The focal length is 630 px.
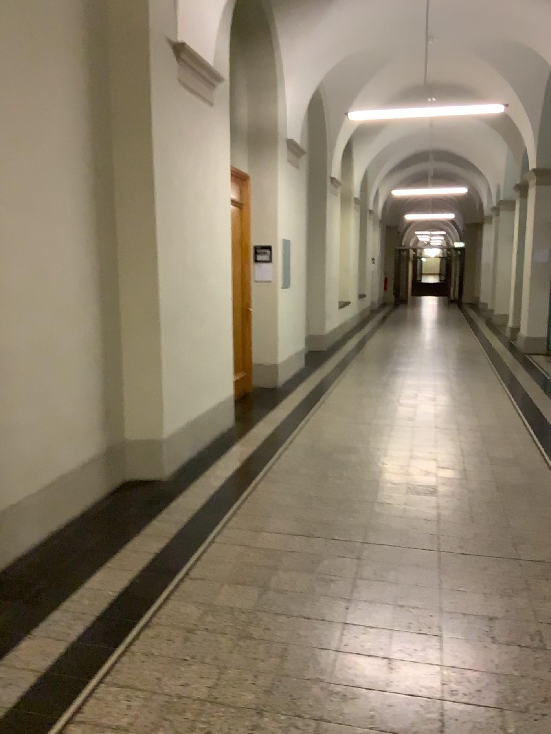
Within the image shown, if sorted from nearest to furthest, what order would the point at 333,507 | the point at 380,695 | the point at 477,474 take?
1. the point at 380,695
2. the point at 333,507
3. the point at 477,474

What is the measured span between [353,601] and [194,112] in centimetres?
376

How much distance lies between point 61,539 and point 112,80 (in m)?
2.83

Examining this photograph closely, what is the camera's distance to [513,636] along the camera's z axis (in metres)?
2.58

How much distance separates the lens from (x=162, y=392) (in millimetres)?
4487

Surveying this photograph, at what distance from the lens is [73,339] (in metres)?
3.76

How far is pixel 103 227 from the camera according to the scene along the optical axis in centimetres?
407

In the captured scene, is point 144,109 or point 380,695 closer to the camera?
point 380,695

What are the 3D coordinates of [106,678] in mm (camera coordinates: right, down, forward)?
(-621, 1143, 2326)

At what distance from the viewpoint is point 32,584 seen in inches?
117

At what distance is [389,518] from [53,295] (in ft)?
7.64

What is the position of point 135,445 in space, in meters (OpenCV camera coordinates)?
(-0.98, 0.55, 4.43)

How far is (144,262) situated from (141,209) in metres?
0.35

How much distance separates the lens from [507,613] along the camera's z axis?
2.75m

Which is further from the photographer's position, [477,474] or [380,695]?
[477,474]

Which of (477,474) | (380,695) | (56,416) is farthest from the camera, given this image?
(477,474)

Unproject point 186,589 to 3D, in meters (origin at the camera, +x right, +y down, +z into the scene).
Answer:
(-0.42, 1.04, 2.95)

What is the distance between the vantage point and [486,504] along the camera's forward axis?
3.95 metres

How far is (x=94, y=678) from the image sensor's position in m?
2.33

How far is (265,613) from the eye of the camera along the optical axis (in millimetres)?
2759

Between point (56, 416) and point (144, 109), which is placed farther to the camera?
point (144, 109)

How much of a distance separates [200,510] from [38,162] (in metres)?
2.19

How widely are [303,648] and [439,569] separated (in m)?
0.95
